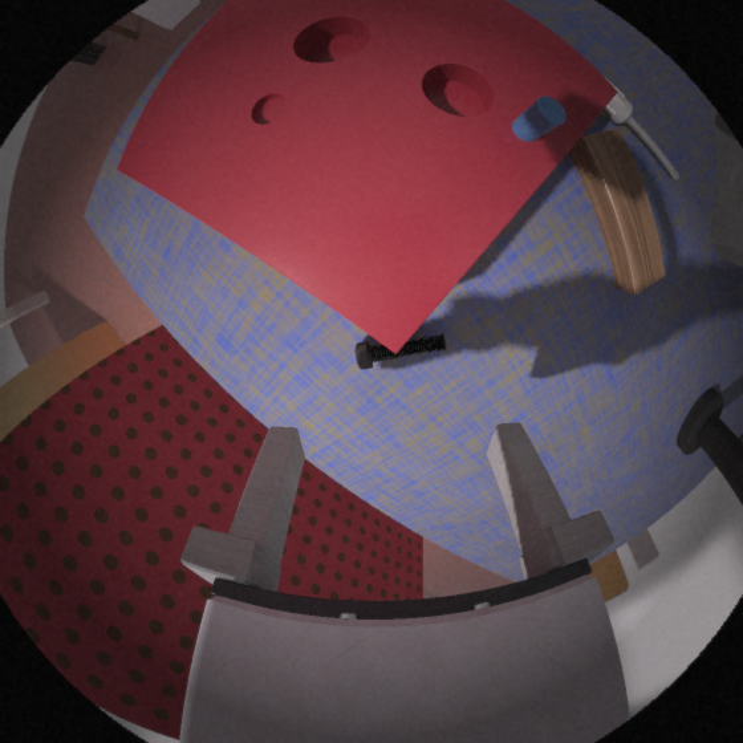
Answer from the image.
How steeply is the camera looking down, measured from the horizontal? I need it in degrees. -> 62
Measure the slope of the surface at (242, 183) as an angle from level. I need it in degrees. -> 0
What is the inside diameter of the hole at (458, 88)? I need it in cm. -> 2.3
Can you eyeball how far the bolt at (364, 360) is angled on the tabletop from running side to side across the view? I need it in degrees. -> 13
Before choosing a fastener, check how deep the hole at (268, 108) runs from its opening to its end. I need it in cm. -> 0.3
